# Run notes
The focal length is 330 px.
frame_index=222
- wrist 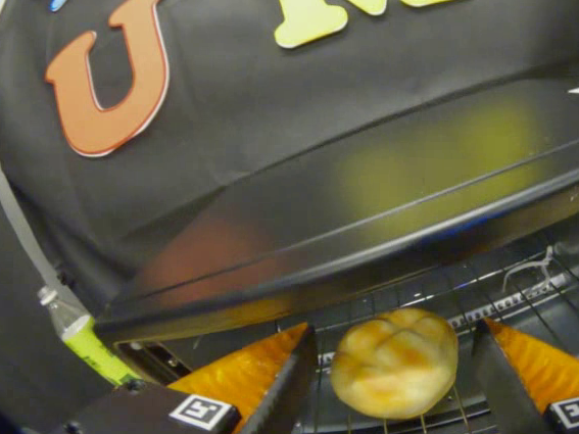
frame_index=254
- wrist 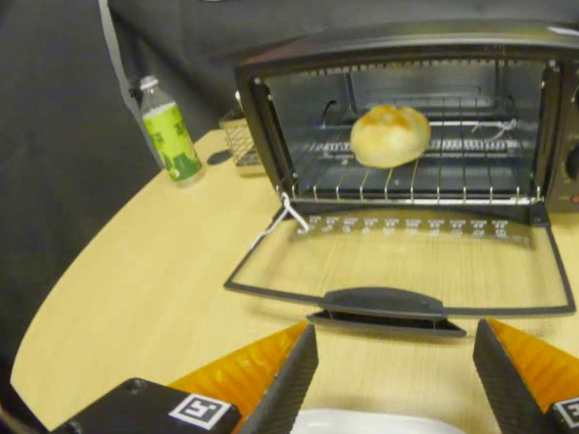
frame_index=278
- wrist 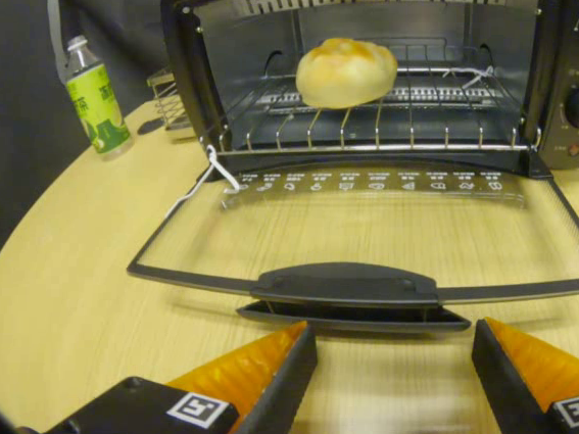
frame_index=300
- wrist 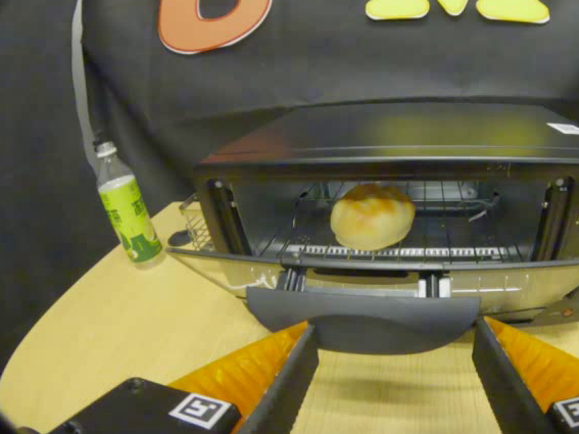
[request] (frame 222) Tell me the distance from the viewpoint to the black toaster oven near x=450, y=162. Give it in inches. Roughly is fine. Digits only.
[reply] 5
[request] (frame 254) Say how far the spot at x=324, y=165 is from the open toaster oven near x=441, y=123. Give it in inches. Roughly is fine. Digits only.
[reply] 7
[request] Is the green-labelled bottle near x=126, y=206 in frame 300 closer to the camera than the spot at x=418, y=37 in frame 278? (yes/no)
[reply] no
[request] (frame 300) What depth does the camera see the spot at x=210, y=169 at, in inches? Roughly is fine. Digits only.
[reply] 9
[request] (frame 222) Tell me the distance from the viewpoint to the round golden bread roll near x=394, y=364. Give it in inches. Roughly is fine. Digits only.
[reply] 5
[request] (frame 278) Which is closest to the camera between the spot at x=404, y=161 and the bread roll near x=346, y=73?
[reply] bread roll near x=346, y=73
